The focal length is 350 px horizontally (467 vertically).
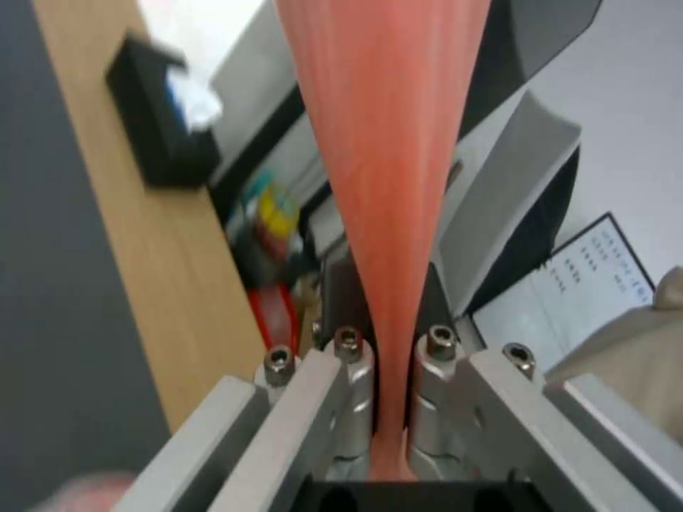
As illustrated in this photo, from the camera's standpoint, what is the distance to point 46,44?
58.8cm

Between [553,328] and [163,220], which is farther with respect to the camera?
[553,328]

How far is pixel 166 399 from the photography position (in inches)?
19.98

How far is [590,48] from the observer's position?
7.022 ft

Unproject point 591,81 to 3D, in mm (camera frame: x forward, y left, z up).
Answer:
(2139, -1561, 820)

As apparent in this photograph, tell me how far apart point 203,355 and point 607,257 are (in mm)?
2065

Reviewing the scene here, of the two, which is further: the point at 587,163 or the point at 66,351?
the point at 587,163

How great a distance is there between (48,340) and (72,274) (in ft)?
0.26

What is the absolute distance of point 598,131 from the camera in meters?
2.12

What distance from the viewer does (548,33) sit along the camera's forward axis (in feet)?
3.28

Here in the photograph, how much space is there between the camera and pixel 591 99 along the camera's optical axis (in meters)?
2.14

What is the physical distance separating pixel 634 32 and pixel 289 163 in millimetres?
2288

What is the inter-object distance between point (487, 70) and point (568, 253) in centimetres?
132.8

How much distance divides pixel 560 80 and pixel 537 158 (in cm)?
136.4

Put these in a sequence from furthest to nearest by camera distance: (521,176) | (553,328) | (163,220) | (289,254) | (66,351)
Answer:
(553,328) > (521,176) > (289,254) > (163,220) > (66,351)

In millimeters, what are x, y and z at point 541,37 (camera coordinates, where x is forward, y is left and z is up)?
(988, -574, 474)

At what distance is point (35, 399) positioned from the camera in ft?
1.28

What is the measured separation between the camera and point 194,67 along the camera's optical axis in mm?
742

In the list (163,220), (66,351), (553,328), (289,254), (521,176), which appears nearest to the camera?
(66,351)

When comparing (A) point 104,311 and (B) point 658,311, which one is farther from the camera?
(B) point 658,311

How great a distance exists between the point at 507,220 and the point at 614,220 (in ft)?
3.18

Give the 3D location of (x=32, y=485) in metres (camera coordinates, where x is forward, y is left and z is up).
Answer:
(0.362, 0.327, -0.182)

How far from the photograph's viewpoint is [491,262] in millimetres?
1310
